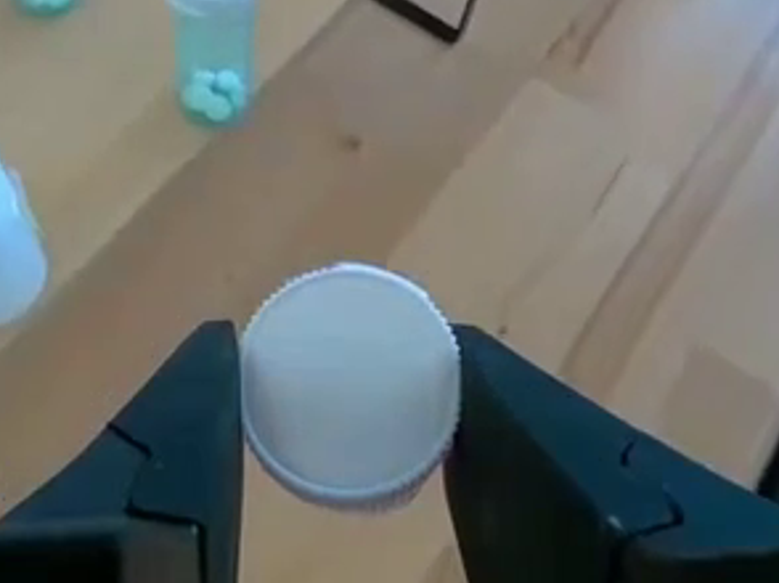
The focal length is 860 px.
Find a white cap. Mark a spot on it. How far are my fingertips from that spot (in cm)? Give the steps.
Where the fingertips would meet: at (347, 375), depth ≈ 11.0 cm
White cap: at (351, 351), depth ≈ 9.9 cm
Forward = object depth − fingertip depth = 9.9 − 11.0 = -1.1 cm
Right of the fingertips ≈ -0.1 cm
Down from the fingertips ≈ -0.5 cm
Total distance = √(forward² + right² + down²) = √((-1.1)² + (-0.1)² + (-0.5)²) = 1.2 cm
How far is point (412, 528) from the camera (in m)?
0.360
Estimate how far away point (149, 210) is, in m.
0.264
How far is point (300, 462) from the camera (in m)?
0.096
